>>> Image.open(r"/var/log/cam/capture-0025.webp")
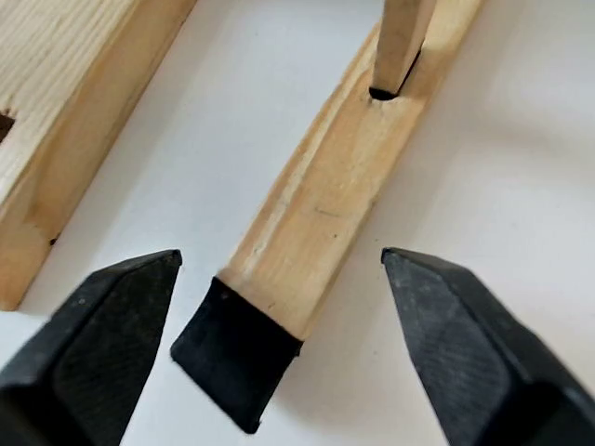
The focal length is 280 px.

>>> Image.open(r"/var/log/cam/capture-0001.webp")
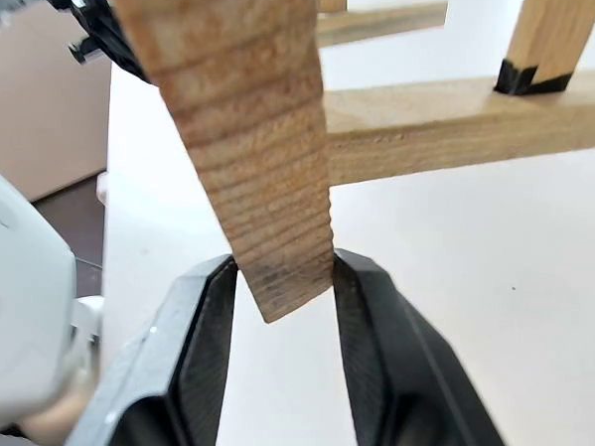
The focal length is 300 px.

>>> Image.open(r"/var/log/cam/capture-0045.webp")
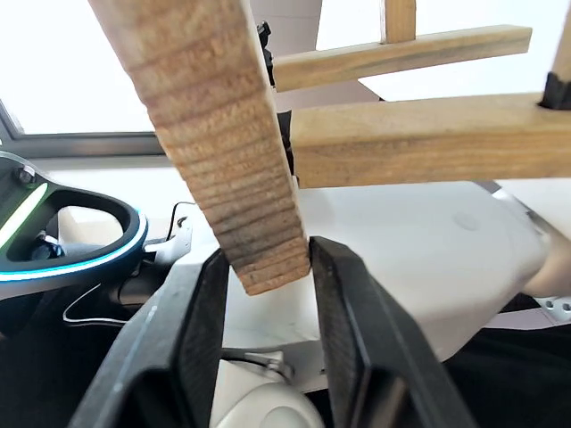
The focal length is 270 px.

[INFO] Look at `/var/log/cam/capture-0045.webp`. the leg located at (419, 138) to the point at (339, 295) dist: 4.9 cm
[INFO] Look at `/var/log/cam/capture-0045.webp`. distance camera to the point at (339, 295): 6.8 cm
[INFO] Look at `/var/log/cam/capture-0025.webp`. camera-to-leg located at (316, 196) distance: 10.2 cm
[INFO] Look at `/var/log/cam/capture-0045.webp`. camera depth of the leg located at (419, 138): 7.5 cm
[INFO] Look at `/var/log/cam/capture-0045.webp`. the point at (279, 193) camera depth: 8.1 cm
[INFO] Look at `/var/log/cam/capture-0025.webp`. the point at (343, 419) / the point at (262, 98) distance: 13.3 cm
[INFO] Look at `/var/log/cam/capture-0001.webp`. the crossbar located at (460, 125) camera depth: 8.9 cm
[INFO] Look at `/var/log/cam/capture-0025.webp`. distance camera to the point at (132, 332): 7.0 cm
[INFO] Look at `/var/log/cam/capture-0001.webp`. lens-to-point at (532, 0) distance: 8.5 cm
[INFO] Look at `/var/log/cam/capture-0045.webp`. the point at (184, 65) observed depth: 6.2 cm
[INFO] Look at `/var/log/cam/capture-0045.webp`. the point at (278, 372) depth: 18.7 cm
